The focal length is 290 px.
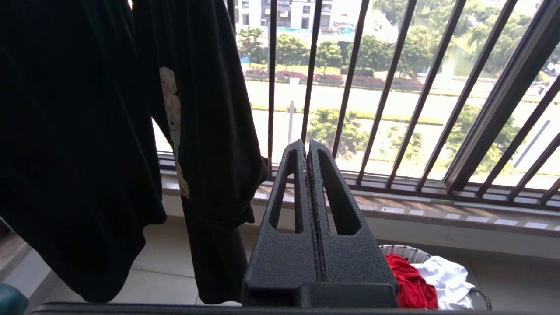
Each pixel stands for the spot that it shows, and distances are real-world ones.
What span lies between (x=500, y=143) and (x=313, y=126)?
69.9 centimetres

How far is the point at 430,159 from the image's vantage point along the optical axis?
1099 millimetres

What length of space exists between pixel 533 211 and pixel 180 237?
1.514 meters

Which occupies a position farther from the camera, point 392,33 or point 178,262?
point 178,262

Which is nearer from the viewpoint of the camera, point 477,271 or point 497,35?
point 497,35

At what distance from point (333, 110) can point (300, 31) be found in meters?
0.299

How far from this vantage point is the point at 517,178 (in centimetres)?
116.5

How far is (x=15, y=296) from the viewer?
90.0 centimetres

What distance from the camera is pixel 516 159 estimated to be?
110.0 cm

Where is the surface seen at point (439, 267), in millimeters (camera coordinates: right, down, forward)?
(506, 338, 902)

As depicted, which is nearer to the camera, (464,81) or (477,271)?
(464,81)

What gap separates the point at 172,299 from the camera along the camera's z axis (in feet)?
3.712

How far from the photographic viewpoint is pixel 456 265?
2.960 feet

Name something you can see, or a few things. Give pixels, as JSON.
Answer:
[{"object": "black T-shirt", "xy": [79, 131]}]

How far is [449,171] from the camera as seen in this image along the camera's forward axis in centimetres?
119.7

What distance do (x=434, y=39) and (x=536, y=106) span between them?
445mm

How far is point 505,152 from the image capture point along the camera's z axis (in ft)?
3.431

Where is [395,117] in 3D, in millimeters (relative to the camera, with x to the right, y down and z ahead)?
(417, -152, 1026)
